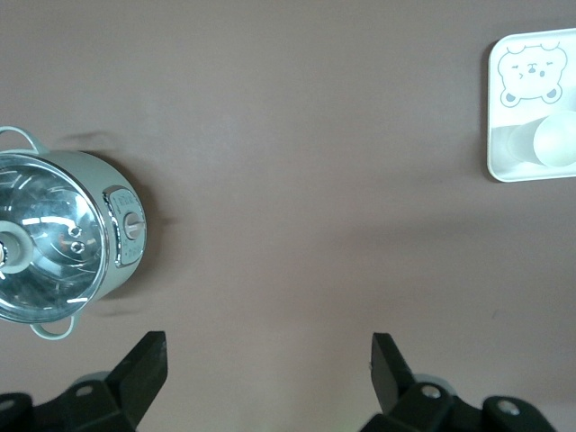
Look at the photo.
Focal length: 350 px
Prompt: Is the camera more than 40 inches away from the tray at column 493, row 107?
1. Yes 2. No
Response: 2.

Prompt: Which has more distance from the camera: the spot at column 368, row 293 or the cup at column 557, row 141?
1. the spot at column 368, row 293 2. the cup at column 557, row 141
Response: 1.

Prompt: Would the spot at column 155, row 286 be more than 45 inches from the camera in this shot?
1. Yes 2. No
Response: 2.

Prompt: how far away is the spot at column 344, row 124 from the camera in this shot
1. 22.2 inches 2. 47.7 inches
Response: 1.

